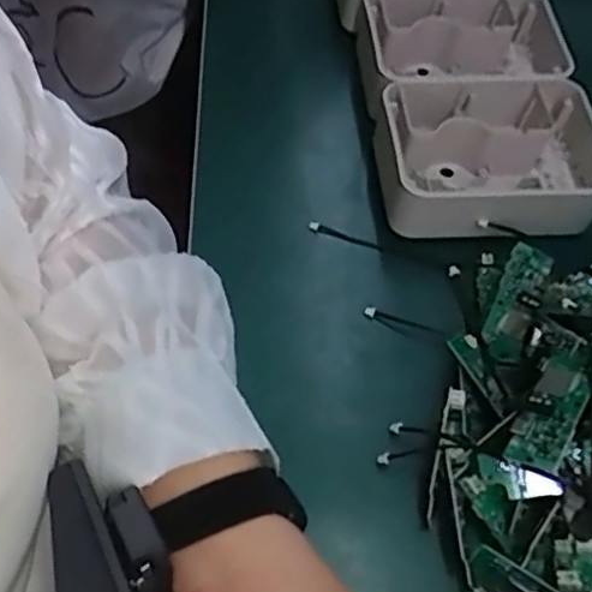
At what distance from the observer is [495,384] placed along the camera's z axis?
1.226ft

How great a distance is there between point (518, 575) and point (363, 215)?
235mm

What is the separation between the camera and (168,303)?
32.2cm

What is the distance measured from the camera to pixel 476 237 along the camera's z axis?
44.9 centimetres

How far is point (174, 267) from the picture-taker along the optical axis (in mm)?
336

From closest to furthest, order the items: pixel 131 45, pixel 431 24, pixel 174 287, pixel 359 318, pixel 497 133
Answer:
pixel 174 287
pixel 359 318
pixel 497 133
pixel 431 24
pixel 131 45

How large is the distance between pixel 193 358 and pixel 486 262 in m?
0.205

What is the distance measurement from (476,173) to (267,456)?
0.265m

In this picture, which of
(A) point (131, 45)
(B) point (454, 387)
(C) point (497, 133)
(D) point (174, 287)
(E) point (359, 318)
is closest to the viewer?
(D) point (174, 287)

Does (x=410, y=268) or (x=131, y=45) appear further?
(x=131, y=45)

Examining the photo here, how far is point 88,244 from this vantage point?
1.076 ft

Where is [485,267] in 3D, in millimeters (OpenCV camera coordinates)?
(110, -15, 432)

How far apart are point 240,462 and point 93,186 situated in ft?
0.507

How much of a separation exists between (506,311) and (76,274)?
0.237 meters

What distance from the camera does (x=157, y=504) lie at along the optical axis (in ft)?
0.859

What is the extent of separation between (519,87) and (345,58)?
0.137 meters

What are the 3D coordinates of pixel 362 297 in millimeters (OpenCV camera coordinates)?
(38, 2, 427)

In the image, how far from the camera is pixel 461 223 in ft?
1.465

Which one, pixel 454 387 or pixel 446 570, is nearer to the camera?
pixel 446 570

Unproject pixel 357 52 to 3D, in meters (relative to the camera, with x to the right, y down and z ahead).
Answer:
(0.043, -0.179, 0.549)

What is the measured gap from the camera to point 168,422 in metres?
0.277

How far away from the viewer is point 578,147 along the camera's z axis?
0.492 meters

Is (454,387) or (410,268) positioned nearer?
(454,387)
